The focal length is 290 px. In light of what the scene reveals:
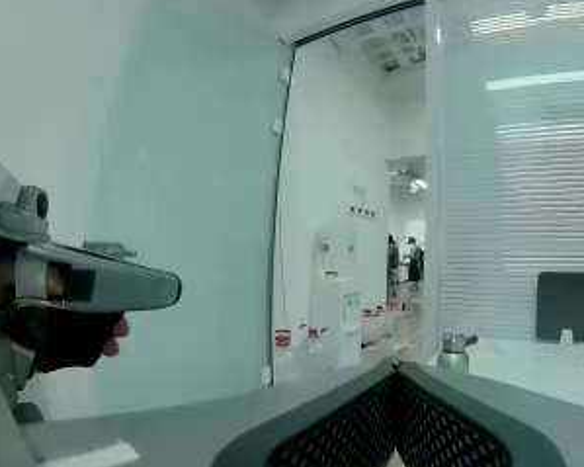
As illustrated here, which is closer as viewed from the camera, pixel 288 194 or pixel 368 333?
pixel 288 194

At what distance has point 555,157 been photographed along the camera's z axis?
70.8cm

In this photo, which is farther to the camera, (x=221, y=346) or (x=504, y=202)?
(x=221, y=346)

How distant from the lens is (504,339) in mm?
801

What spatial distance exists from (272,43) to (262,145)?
632mm

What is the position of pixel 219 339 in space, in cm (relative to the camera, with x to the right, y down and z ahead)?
(-36.2, 49.9, 145.3)

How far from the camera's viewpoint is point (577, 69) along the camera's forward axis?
2.097ft

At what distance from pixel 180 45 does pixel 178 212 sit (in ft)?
2.48

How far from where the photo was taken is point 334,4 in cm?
146.9

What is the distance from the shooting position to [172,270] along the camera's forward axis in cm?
132.4

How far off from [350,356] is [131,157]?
1881 millimetres

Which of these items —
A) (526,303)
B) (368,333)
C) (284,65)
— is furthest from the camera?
(368,333)

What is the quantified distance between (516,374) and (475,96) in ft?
3.31

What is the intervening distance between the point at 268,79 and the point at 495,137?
49.99 inches

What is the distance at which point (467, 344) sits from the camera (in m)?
0.80

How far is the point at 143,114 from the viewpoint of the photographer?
121.6 cm

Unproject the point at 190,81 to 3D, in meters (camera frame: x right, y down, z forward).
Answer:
(-0.505, -0.685, 1.337)

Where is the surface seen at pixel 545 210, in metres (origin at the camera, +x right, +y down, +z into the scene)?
(0.827, -0.075, 0.730)

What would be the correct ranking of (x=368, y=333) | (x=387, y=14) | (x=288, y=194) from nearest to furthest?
(x=387, y=14) < (x=288, y=194) < (x=368, y=333)

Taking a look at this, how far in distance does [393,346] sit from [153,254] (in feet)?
7.72

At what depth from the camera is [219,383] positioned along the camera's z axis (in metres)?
1.43

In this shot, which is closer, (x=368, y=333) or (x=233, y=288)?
(x=233, y=288)

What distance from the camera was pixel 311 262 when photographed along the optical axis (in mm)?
2281
